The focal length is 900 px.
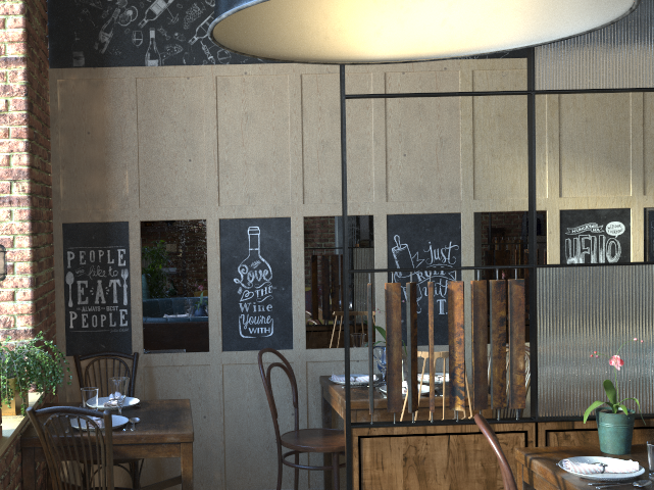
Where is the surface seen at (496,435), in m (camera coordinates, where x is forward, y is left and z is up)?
(3.60, -0.65, -0.73)

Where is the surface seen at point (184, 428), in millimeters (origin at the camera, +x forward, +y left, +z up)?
(3882, 620, -802)

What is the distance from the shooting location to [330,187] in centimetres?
525

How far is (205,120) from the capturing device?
201 inches

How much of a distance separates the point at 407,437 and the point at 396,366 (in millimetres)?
275

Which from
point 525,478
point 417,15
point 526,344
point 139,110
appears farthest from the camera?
point 526,344

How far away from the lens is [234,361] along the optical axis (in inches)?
203

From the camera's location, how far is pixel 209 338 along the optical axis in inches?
202

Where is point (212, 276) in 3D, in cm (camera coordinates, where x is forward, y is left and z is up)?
(514, 65, -18)

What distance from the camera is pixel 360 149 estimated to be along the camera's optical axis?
17.3ft

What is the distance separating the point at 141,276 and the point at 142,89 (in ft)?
3.50

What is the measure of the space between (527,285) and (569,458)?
2187mm

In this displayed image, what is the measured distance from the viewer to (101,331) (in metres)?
5.04

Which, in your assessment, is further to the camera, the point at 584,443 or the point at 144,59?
the point at 144,59

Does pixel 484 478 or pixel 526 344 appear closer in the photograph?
pixel 484 478

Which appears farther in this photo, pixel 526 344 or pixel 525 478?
pixel 526 344

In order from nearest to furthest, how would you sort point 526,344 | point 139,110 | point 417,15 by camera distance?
point 417,15 < point 139,110 < point 526,344

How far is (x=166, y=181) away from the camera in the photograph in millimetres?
5085

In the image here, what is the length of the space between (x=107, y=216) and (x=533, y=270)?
2485 mm

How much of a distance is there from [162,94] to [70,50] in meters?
0.58

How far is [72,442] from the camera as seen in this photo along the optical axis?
3727 mm

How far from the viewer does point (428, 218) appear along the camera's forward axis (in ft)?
17.6

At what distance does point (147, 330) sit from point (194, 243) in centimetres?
57
